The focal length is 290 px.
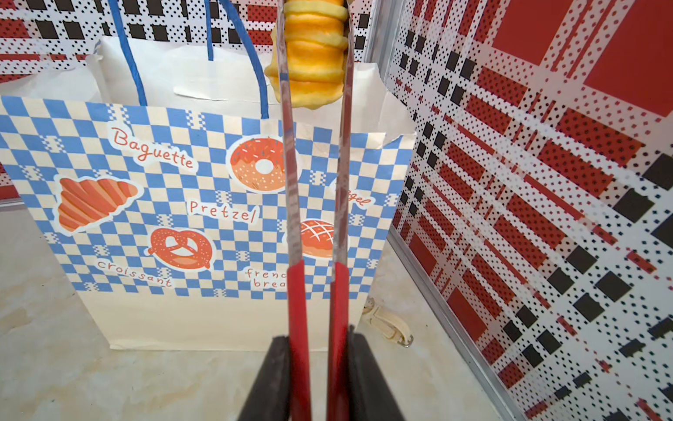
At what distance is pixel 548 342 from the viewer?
35.8 centimetres

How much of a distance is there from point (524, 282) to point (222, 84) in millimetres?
404

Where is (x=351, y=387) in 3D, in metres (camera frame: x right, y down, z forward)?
(0.003, 0.039, 0.072)

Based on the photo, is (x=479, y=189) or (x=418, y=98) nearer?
(x=479, y=189)

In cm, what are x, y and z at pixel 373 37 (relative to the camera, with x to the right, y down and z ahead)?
(6.6, -29.3, 51.8)

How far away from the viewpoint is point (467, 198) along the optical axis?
42.8 centimetres

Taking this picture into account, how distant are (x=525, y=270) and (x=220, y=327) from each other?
356 millimetres

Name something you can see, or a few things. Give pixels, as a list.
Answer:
- ridged loaf [314, 28]

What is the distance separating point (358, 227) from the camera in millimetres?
239

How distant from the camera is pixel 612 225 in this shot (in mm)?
284

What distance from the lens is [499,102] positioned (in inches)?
14.15

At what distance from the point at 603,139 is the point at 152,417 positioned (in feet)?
1.626

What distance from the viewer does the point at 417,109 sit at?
491 mm

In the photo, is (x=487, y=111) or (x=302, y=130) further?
(x=487, y=111)

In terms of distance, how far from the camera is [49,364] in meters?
0.306

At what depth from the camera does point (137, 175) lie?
0.639ft

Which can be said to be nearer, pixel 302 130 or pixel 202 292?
pixel 302 130

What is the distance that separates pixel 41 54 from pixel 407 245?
0.640m
